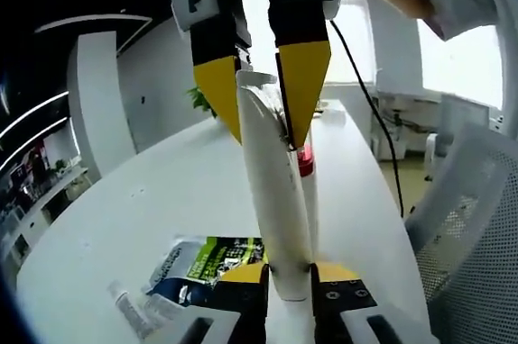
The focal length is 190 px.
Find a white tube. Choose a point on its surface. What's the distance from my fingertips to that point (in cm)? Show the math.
Where the fingertips would meet: pixel (279, 256), depth ≈ 12.4 cm
White tube: pixel (270, 164), depth ≈ 8.2 cm
Forward = object depth - fingertip depth = 8.2 - 12.4 = -4.2 cm
Right of the fingertips ≈ -0.3 cm
Down from the fingertips ≈ -5.8 cm
Total distance = sqrt(forward^2 + right^2 + down^2) = sqrt((-4.2)^2 + (-0.3)^2 + (-5.8)^2) = 7.2 cm
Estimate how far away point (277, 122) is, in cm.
7.5
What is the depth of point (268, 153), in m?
0.078
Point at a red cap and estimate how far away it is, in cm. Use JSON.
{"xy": [306, 154], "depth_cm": 13.7}
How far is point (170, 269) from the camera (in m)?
0.198
